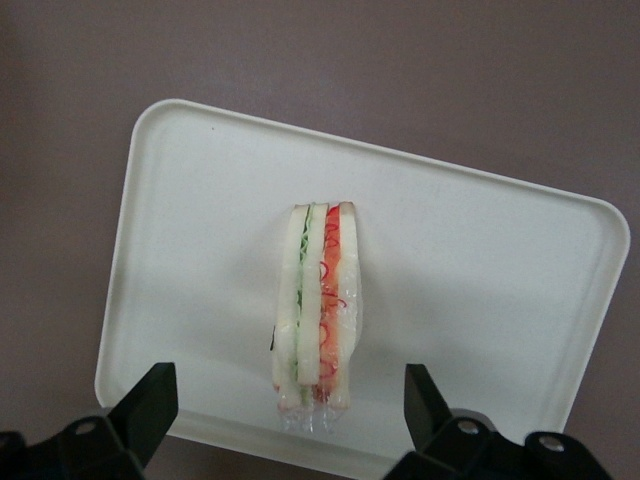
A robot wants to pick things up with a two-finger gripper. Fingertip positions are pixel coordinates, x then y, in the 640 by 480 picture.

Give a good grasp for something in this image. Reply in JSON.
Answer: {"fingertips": [[262, 298], [379, 306]]}

